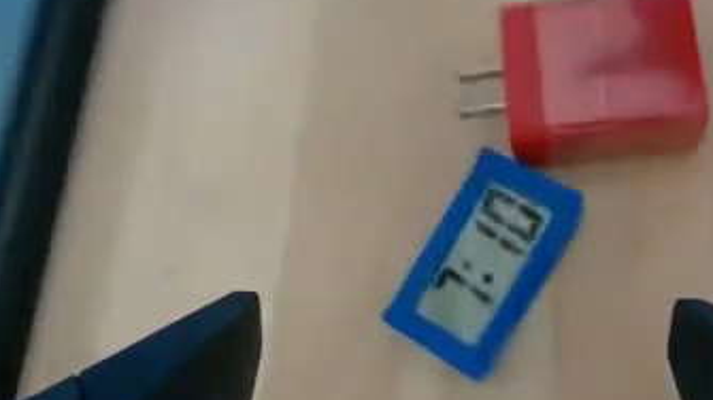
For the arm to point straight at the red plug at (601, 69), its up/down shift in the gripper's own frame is 1.0 inches up.
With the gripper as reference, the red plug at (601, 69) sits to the right.
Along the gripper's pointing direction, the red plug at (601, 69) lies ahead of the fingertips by 3.9 inches.
